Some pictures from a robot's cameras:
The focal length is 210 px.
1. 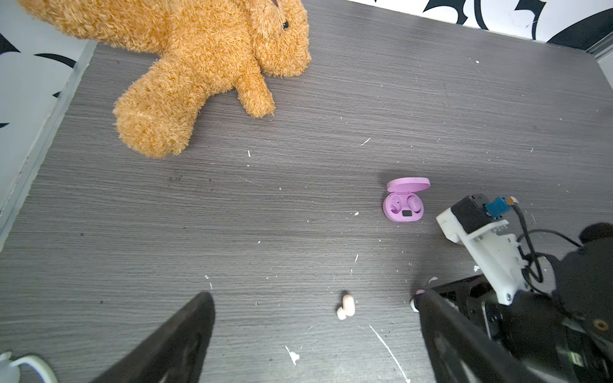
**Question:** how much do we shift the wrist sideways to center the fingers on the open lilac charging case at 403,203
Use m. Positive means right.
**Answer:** 0.132

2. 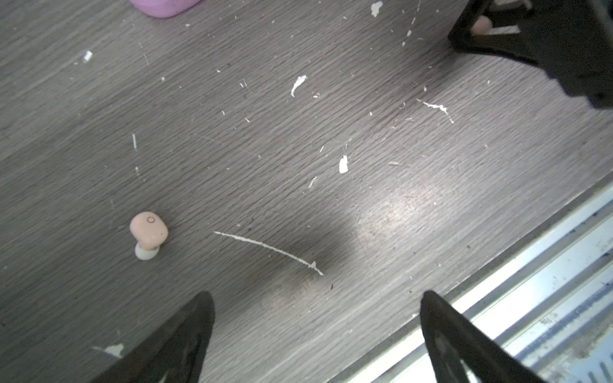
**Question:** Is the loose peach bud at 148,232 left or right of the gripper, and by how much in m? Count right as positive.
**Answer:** -0.099

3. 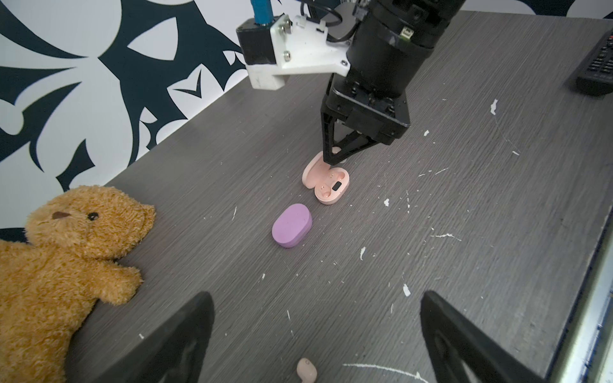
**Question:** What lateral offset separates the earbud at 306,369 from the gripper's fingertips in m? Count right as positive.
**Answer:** -0.006

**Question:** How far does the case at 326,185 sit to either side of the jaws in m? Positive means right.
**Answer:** 0.022

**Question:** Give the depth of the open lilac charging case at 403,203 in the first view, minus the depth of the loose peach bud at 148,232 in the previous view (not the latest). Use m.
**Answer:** 0.183

